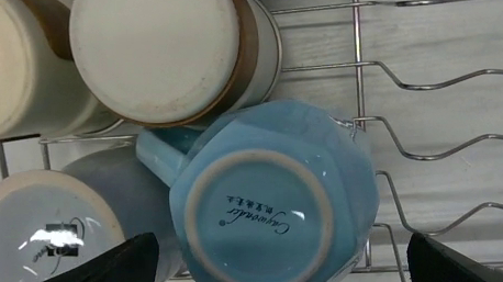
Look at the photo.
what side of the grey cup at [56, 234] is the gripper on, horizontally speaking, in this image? Right
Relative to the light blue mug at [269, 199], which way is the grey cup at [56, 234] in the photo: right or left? Left
